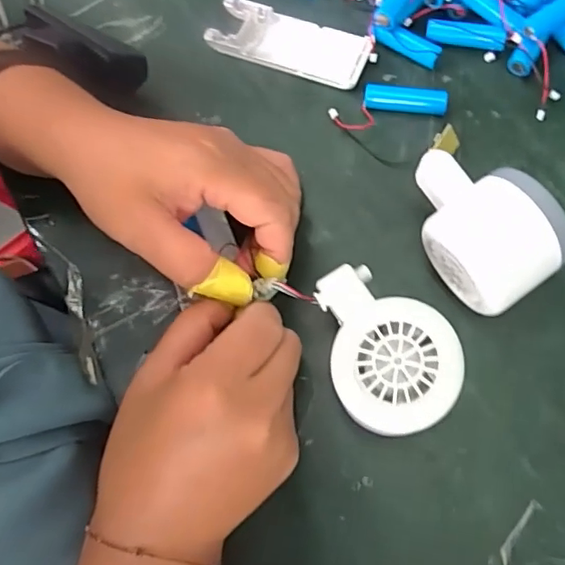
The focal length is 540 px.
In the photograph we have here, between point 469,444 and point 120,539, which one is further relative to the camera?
point 469,444

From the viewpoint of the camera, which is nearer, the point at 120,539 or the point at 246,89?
the point at 120,539

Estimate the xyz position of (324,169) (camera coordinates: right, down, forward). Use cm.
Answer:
(2.7, -7.0, 32.2)

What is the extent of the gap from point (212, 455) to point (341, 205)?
0.16m

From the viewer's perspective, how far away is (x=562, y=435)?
26.0cm

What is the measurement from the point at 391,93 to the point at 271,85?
0.258 feet

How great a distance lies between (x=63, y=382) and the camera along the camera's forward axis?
314 mm

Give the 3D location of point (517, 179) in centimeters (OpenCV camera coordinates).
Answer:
(11.6, -5.1, 24.7)

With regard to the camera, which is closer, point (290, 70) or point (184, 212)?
point (184, 212)

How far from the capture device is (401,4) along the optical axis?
12.97 inches

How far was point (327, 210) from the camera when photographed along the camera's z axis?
1.036 ft

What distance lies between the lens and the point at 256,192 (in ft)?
0.83

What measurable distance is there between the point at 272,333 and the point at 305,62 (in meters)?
0.19

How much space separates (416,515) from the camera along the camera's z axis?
0.26 m

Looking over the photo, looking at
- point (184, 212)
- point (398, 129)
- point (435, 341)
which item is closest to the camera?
point (435, 341)

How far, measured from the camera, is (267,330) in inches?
9.78

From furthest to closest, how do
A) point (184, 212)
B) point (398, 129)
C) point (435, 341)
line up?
point (398, 129)
point (184, 212)
point (435, 341)

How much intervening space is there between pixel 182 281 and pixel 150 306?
0.07 m

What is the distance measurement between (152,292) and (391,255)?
0.452ft

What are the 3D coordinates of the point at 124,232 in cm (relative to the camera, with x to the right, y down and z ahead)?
(-7.1, -2.4, 26.1)

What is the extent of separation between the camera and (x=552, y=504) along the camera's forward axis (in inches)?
9.94

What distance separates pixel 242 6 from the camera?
13.99 inches

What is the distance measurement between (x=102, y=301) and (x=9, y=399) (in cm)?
6.7
